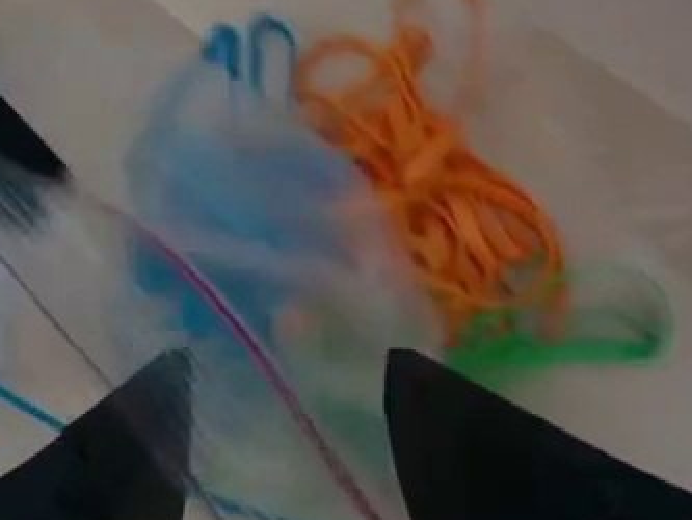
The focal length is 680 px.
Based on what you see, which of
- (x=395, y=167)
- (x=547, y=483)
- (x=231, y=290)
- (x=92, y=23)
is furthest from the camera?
(x=92, y=23)

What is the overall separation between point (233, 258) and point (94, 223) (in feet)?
0.24

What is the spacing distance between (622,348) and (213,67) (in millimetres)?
202

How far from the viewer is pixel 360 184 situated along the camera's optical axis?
0.26m

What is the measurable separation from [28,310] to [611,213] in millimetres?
256

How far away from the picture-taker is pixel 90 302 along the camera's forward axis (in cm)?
30.0

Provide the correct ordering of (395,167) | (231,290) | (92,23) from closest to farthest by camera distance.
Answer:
1. (395,167)
2. (231,290)
3. (92,23)

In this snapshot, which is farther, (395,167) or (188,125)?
(188,125)

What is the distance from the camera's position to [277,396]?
10.93 inches

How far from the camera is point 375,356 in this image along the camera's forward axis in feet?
0.89

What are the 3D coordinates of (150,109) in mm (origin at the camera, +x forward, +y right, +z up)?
(305, -92, 71)

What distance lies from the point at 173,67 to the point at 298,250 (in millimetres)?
108

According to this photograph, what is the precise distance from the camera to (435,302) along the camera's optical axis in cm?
26.2

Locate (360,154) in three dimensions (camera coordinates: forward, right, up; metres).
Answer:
(0.264, 0.005, 0.040)

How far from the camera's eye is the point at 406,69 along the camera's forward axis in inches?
10.87

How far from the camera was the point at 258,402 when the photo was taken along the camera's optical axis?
0.28 meters

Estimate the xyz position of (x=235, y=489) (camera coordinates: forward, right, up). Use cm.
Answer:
(27.7, -4.6, -9.6)

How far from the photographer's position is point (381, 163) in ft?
0.86

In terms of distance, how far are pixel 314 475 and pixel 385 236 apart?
10.0 centimetres

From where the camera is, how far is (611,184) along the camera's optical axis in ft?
0.86

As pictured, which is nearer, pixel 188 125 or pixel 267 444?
pixel 267 444

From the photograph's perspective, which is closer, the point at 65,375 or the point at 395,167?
the point at 395,167
